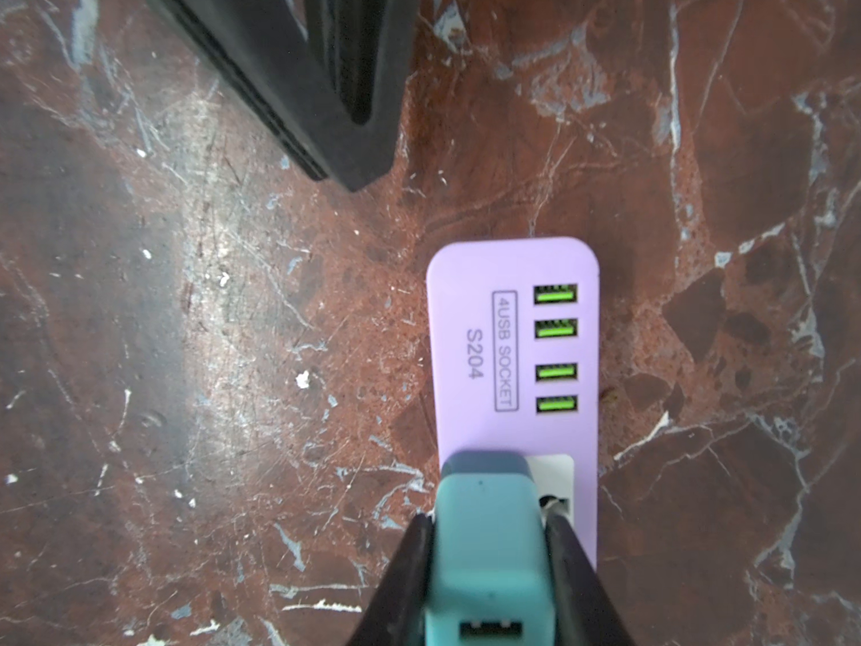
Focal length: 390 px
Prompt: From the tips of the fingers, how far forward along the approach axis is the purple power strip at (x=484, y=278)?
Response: 37 millimeters

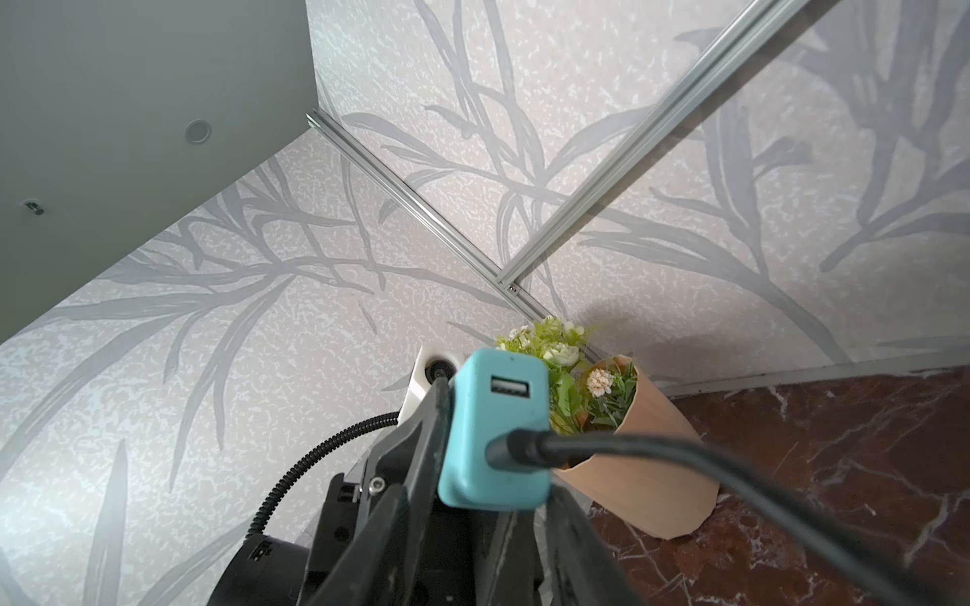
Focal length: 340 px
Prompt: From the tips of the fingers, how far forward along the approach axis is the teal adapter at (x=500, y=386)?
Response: 17 millimeters

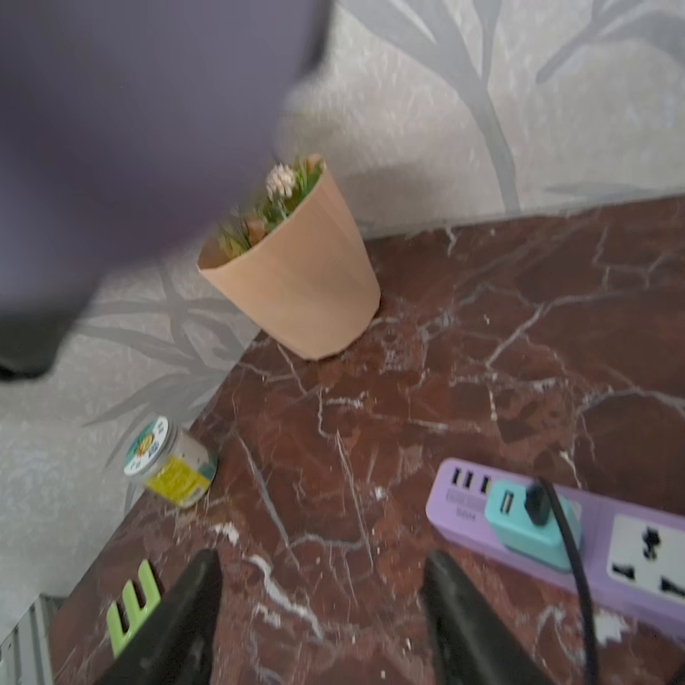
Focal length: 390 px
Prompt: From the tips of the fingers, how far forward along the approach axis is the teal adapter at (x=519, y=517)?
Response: 87 millimeters

